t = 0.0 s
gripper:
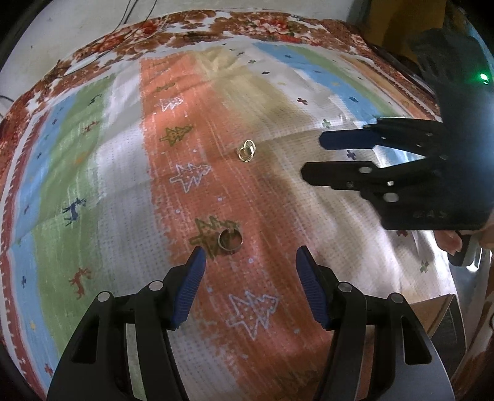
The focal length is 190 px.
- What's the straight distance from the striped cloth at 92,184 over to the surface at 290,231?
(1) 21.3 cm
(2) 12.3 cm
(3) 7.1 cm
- 1
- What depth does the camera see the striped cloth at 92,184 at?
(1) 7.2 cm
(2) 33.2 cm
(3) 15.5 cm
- 3
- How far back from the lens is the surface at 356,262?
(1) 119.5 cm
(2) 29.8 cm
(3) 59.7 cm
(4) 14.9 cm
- 4
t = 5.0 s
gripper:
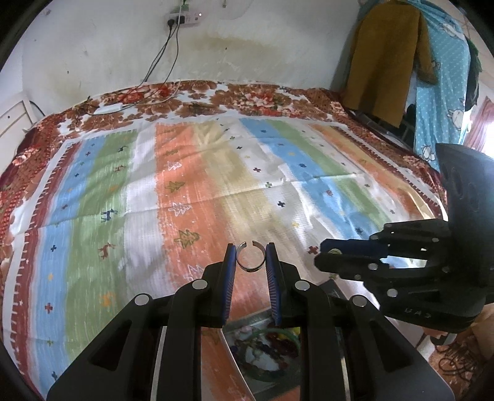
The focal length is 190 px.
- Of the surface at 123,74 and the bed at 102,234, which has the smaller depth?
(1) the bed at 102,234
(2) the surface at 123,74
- 1
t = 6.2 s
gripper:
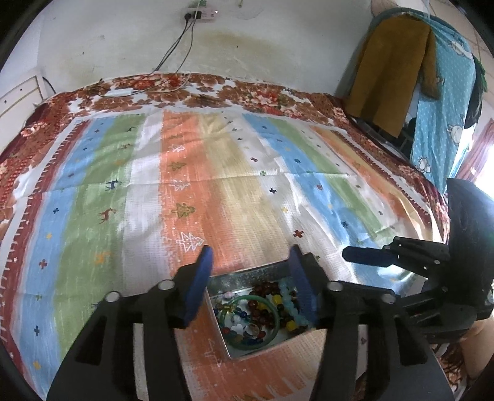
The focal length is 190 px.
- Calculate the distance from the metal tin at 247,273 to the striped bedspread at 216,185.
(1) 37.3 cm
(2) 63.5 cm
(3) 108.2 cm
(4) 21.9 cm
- 4
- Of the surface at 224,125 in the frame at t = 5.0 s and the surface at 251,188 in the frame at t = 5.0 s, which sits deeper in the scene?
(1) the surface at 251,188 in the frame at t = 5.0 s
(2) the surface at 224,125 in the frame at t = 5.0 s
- 2
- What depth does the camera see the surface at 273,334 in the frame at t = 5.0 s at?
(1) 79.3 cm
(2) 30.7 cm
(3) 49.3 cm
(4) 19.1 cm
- 4
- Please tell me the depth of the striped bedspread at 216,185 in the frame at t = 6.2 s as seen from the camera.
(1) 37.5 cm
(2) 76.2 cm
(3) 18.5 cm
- 1
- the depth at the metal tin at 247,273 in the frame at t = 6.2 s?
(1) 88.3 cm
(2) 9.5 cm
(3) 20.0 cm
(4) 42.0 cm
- 3
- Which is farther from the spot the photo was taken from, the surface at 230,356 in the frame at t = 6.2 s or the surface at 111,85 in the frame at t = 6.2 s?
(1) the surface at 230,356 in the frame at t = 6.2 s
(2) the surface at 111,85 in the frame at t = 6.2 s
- 2
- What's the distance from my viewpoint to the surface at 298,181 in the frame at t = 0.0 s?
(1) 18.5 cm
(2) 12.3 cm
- 1
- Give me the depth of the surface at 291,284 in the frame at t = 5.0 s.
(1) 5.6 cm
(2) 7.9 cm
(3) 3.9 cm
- 2
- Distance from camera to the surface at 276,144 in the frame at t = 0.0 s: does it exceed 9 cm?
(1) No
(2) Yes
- 2
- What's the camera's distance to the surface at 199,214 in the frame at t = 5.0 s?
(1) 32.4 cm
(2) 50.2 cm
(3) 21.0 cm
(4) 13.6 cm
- 1
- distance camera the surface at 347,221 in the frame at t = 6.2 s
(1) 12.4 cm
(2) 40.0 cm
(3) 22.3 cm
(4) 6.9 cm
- 2
